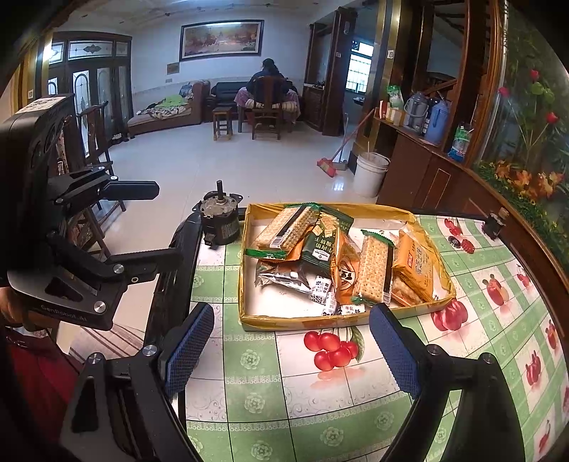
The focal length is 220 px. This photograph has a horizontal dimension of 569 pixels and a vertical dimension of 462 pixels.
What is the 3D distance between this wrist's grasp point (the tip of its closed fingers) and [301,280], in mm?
123

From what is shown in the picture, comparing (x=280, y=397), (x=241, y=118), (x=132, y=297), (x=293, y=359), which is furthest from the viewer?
(x=241, y=118)

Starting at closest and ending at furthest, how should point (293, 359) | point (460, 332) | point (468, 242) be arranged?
point (293, 359) → point (460, 332) → point (468, 242)

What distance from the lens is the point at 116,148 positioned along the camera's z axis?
9.393ft

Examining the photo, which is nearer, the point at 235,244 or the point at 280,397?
the point at 280,397

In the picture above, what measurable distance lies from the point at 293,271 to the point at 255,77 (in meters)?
3.214

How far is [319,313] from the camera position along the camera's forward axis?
251 millimetres

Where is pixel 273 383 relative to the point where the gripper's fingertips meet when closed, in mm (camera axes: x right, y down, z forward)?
(-18, 102, 57)

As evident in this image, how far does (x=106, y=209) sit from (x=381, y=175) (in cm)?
254.4

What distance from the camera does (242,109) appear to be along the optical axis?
9.636 feet

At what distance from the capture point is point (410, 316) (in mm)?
245

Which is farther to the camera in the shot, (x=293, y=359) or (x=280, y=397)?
(x=293, y=359)

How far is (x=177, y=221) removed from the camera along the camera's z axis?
150.5 centimetres

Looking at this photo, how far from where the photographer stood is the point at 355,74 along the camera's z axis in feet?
12.506

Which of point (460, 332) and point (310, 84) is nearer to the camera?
point (460, 332)

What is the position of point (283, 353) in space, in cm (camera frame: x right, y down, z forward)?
(-0.7, 11.5, 21.2)

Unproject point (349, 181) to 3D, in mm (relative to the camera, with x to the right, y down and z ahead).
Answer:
(627, -672, 2188)

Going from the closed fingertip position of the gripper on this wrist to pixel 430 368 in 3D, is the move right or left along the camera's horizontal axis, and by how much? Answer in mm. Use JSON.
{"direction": "right", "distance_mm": 50}

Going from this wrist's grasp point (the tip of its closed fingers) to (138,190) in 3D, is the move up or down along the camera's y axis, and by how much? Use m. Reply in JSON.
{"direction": "up", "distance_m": 0.086}

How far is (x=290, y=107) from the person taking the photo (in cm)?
278.3

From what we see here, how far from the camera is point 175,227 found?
1.451 meters

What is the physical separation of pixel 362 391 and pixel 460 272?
300 millimetres

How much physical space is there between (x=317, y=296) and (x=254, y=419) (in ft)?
0.510

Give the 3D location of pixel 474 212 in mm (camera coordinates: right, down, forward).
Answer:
(1143, -202, 994)

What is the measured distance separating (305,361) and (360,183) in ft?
6.406

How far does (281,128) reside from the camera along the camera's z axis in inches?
129.49

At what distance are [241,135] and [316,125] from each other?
1.438 meters
